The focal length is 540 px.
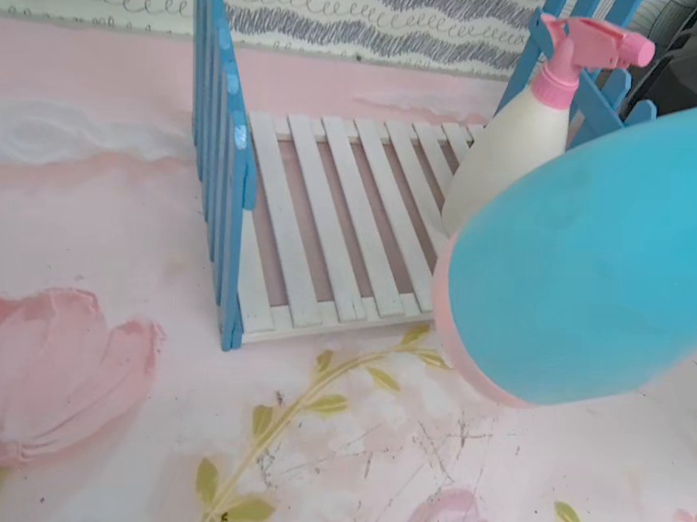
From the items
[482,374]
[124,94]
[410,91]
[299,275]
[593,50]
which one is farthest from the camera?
[410,91]

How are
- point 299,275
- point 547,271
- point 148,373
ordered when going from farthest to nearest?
point 299,275 > point 148,373 > point 547,271

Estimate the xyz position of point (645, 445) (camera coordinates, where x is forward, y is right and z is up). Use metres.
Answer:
(0.393, 0.235, -0.137)

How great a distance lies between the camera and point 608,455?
38.0 centimetres

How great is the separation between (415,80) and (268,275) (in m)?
0.334

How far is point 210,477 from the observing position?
330mm

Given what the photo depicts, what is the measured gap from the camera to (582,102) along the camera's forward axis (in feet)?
1.398

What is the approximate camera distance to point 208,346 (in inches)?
14.94

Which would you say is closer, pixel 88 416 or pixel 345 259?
pixel 88 416

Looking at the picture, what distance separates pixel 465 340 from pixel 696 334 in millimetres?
80

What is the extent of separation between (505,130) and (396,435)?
8.59 inches

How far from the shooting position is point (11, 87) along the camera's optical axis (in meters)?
0.490

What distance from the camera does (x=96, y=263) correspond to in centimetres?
40.4

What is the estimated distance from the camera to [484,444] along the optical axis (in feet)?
1.214

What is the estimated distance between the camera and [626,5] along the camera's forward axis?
0.384 meters

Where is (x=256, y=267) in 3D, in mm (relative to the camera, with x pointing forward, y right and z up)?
(402, -60, -5)

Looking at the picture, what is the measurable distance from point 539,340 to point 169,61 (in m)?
0.482

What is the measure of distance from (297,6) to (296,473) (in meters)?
0.460

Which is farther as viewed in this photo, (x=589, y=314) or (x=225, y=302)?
(x=225, y=302)

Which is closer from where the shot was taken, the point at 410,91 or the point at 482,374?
the point at 482,374

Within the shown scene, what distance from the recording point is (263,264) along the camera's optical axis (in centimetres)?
41.1

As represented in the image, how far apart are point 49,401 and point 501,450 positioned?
27.9cm

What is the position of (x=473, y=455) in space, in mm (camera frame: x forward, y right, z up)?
(363, 87, -126)
